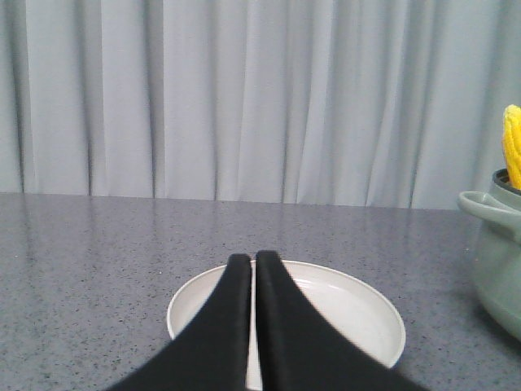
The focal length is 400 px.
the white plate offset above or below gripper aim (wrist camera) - 17.9 cm down.
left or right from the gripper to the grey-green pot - Right.
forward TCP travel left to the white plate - 19.8 cm.
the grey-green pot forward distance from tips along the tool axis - 19.0 cm.
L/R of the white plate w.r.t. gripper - Right.
